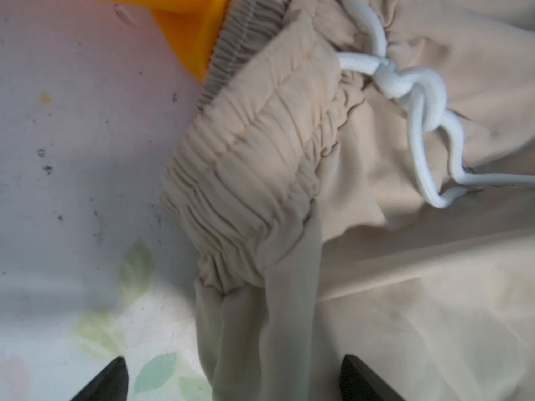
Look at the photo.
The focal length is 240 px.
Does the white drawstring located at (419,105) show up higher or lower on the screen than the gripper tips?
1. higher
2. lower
1.
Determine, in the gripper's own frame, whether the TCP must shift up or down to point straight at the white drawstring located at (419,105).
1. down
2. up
2.
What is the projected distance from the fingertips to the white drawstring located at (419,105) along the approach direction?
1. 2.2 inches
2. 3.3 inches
1.
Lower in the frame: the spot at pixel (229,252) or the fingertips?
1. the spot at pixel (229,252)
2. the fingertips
2.
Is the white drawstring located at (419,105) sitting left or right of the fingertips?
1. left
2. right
2.
